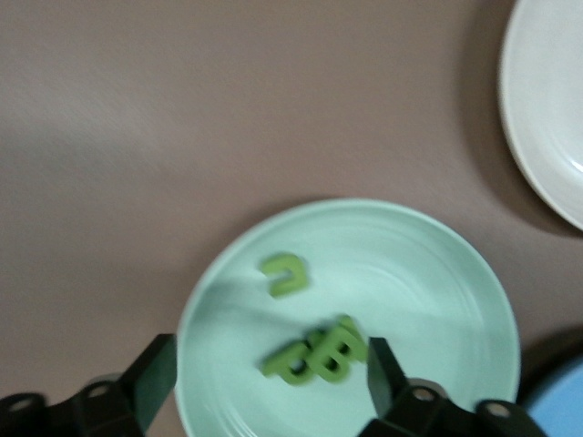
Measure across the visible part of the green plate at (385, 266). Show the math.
Real span ≈ 18.6 cm
Edge pixels: (182, 318), (513, 318)
Span in pixels = 513 - 182 = 331 px
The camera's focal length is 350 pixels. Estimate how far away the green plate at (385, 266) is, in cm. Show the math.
Distance from the camera = focal length × real span / span in pixels = 350 × 18.6 / 331 = 19.7 cm
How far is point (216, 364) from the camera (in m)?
0.212
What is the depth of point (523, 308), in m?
0.231
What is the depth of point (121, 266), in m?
0.214
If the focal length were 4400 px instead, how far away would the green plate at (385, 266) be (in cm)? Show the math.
Distance from the camera = focal length × real span / span in pixels = 4400 × 18.6 / 331 = 247.3 cm
